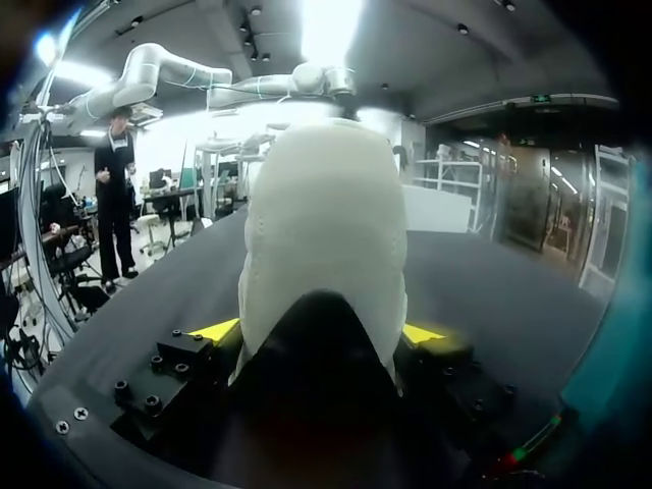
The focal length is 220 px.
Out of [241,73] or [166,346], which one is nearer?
[166,346]

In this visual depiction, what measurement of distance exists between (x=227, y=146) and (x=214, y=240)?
1748mm

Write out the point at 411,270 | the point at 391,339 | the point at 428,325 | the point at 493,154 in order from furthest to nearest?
the point at 493,154 → the point at 411,270 → the point at 428,325 → the point at 391,339

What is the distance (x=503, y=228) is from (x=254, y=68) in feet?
17.382

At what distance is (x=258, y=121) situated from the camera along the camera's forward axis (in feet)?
4.722

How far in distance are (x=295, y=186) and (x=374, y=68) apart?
14.754ft

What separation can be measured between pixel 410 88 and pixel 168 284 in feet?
16.750

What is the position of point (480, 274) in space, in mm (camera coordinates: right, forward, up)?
(225, 237, -38)

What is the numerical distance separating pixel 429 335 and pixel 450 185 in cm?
445.1

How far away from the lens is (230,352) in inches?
3.56

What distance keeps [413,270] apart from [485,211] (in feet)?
11.986

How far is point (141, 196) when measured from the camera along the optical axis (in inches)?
136.85

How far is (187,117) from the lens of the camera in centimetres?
336.6

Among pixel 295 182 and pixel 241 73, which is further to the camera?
pixel 241 73

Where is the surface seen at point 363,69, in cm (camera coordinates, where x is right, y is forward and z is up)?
(84.5, 302.2, 339.7)

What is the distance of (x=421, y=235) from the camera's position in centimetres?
41.9

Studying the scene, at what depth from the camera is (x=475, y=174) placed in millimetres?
2799

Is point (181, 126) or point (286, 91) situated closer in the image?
point (286, 91)

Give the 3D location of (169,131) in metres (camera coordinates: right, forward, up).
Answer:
(-3.270, 3.364, 2.521)

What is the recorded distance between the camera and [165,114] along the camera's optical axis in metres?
3.164

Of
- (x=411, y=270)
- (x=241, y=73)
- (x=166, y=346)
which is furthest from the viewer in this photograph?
(x=241, y=73)

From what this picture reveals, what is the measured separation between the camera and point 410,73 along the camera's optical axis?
109.13 inches

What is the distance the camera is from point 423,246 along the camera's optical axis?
1.155 ft
